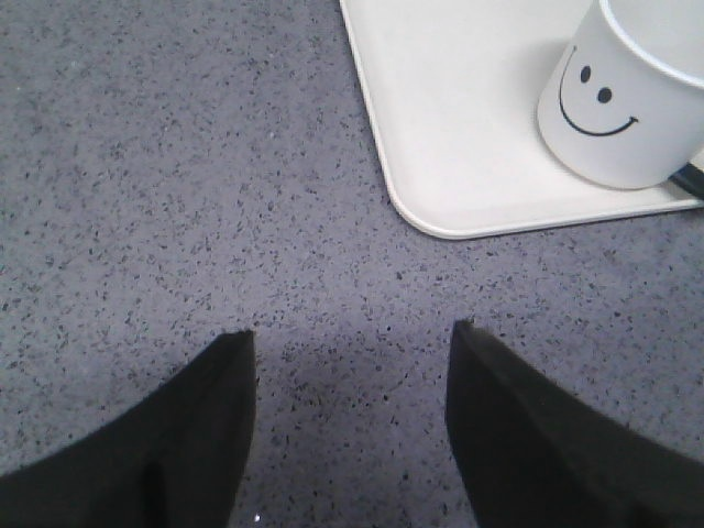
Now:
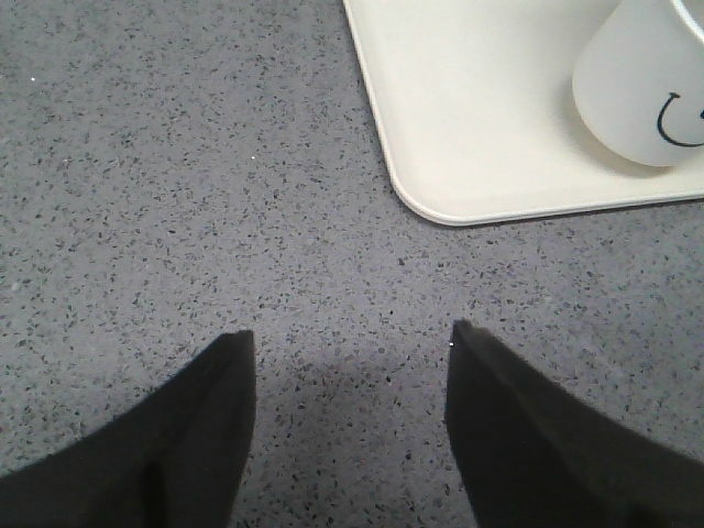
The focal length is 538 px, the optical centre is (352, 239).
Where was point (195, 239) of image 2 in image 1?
[188, 254]
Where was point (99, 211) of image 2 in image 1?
[89, 227]
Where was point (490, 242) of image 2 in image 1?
[489, 254]
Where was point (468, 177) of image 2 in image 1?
[467, 186]
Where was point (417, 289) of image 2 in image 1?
[415, 304]
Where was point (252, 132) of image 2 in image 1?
[245, 141]
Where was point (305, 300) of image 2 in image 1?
[301, 317]
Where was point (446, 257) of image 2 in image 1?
[444, 271]
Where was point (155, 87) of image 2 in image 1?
[145, 95]
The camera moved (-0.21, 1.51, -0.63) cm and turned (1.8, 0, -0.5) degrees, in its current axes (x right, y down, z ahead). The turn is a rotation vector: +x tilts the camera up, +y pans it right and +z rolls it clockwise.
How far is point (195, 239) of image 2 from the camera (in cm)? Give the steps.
Same point in image 1: (188, 254)
Lens distortion: small
Corrected for the turn = (188, 254) rotated by (-1.8, 0, 0.5) degrees = (188, 270)
Shift in y = 270 - 239 = 31 px
Pixels from centre = 270 - 239 = 31 px
Depth = (focal length · move down - pixels from centre · move ahead) / shift = (538 · 1.51 - 31 · (-0.63)) / 31 = (812.38 - (-19.53)) / 31 = 831.91 / 31 = 26.8 cm
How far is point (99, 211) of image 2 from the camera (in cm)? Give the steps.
Same point in image 1: (89, 227)
Lens distortion: small
Corrected for the turn = (89, 227) rotated by (-1.8, 0, 0.5) degrees = (89, 242)
Shift in y = 242 - 211 = 31 px
Pixels from centre = 242 - 239 = 3 px
Depth = (focal length · move down - pixels from centre · move ahead) / shift = (538 · 1.51 - 3 · (-0.63)) / 31 = (812.38 - (-1.89)) / 31 = 814.27 / 31 = 26.3 cm
